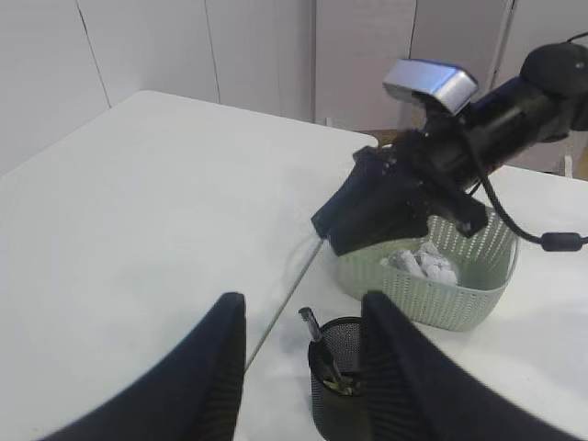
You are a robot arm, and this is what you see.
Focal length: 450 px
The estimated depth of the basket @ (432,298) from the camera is 50.6 cm.
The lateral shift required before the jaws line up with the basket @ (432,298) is 14.9 cm to the right.
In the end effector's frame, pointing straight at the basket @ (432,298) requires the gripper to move down.
